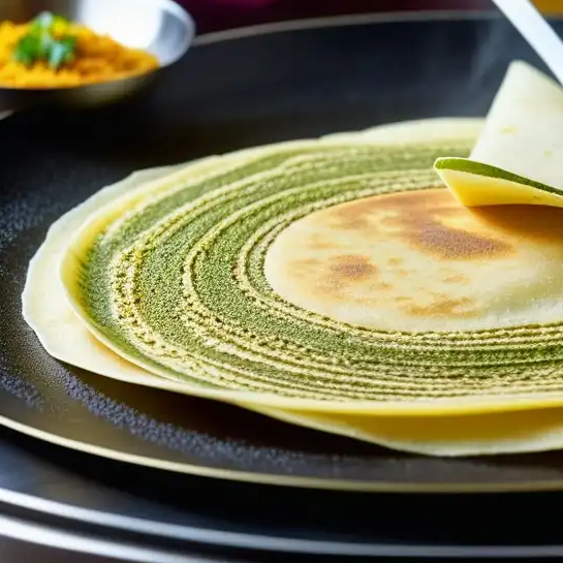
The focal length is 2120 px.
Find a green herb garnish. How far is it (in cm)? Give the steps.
Pixel: (45, 42)
Endpoints: (11, 55), (71, 35)
Size in the image = √((71 - 11)² + (55 - 35)²) = 63 px
Physical size ≈ 2.9 cm
Distance = focal length × physical size / size in the image = 2120 × 2.9 / 63 = 97.6 cm
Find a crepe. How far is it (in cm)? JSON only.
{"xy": [512, 354], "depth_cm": 76.9}
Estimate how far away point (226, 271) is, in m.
0.836
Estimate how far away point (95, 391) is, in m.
0.751
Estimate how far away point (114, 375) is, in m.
0.749
